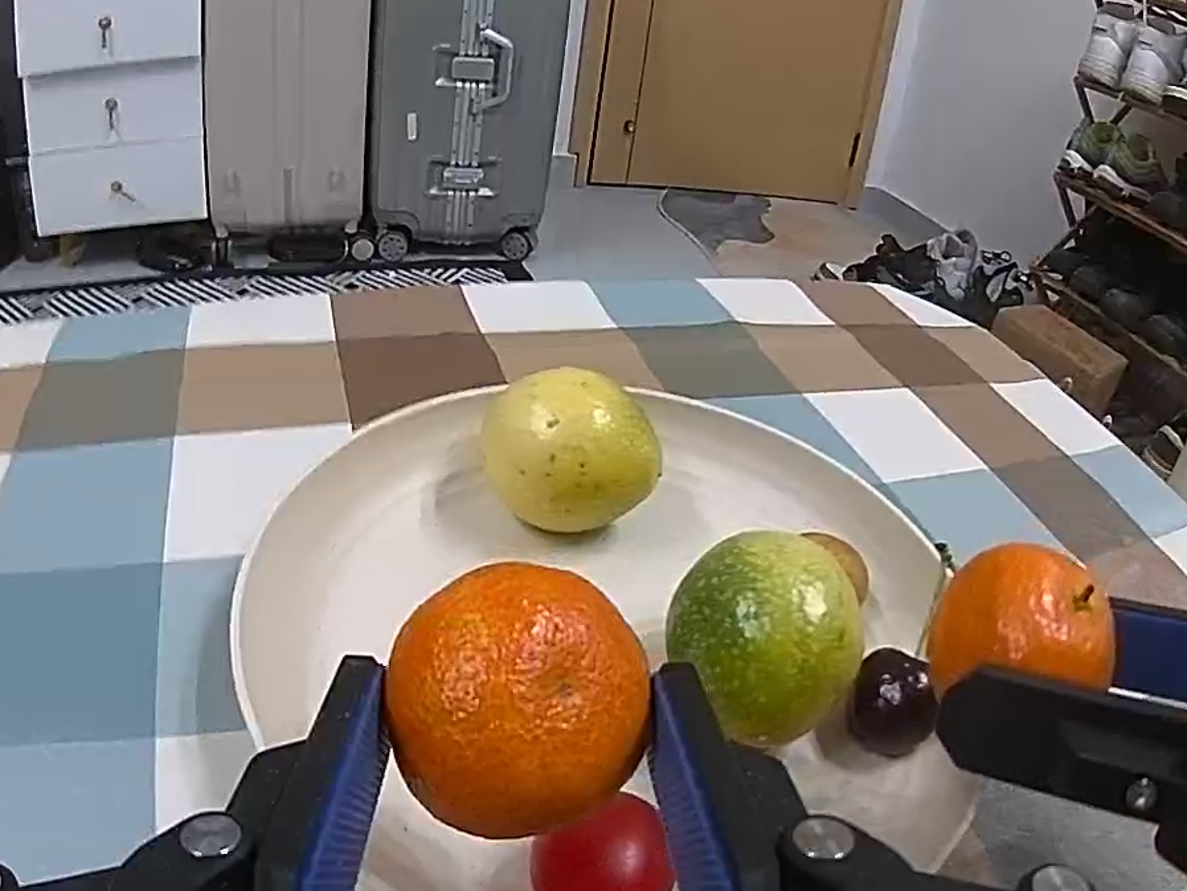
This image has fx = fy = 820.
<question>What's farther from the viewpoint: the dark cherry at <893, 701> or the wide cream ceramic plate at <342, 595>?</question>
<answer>The wide cream ceramic plate is more distant.</answer>
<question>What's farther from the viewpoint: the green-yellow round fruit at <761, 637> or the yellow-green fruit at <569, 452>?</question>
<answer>The yellow-green fruit is more distant.</answer>
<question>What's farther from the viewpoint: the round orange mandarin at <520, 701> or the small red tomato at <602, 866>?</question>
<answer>The small red tomato is more distant.</answer>
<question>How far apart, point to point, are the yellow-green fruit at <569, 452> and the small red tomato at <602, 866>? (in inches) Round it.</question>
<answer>5 in</answer>
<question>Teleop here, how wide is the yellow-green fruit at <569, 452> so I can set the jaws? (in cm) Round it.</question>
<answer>Around 5 cm across.</answer>
